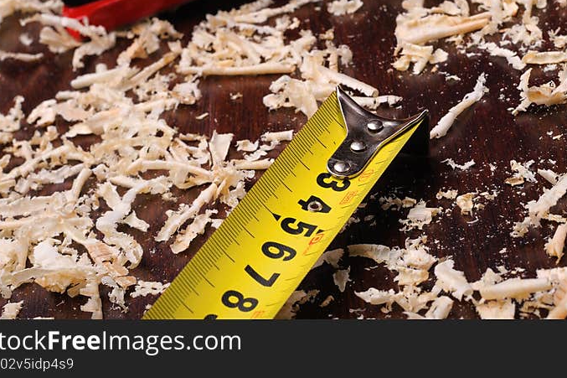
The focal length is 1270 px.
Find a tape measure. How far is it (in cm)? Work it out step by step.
Pixel: (289, 214)
Endpoints: (186, 318), (425, 111)
Size in the image = √((425 − 186)² + (318 − 111)²) = 316 px
Actual size ≈ 7.6 cm
Distance from the camera = focal length × actual size ÷ size in the image = 1270 × 7.6 ÷ 316 = 30.5 cm
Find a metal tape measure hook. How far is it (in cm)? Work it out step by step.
Pixel: (367, 136)
Endpoints: (327, 163), (426, 111)
Size in the image = √((426 − 327)² + (163 − 111)²) = 112 px
Actual size ≈ 2.9 cm
Distance from the camera = focal length × actual size ÷ size in the image = 1270 × 2.9 ÷ 112 = 32.9 cm
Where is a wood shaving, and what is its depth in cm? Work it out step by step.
Pixel: (460, 108)
Endpoints: (430, 138), (486, 75)
Size in the image = √((486 − 430)² + (138 − 75)²) = 84 px
Actual size ≈ 2.3 cm
Distance from the camera = focal length × actual size ÷ size in the image = 1270 × 2.3 ÷ 84 = 34.8 cm
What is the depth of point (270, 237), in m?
0.300
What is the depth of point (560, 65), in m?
0.354
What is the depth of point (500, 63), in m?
0.360
